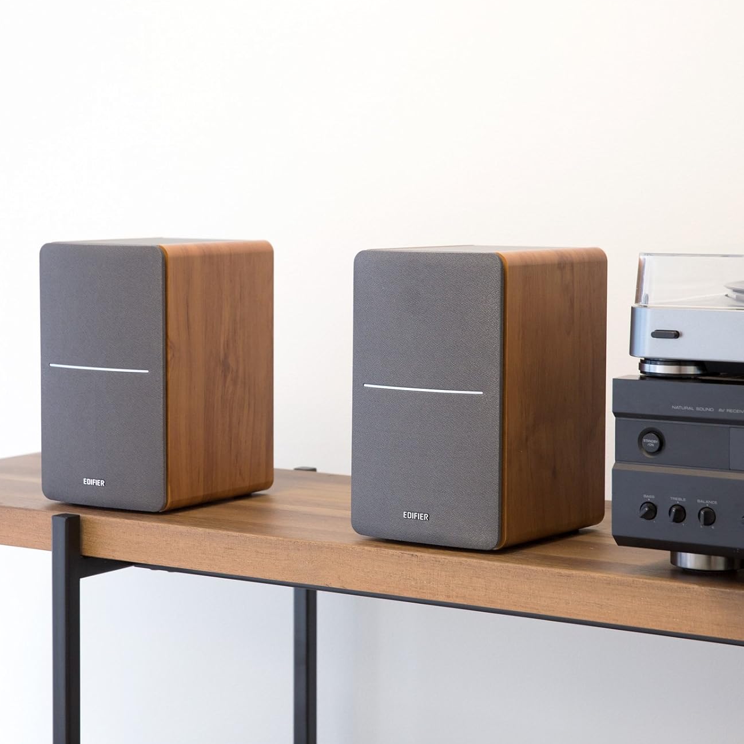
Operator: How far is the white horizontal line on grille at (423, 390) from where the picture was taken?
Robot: 1.55 meters
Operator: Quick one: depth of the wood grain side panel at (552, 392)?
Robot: 1.58 meters
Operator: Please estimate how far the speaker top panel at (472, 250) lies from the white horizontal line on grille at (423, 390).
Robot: 0.12 meters
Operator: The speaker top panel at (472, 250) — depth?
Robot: 1.57 meters
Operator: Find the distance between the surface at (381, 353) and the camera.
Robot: 1.57 meters
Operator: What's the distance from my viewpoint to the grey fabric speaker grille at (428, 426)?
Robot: 1.54 meters
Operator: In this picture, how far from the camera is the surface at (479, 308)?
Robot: 1.52 meters
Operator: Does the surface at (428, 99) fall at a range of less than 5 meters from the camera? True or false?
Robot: true
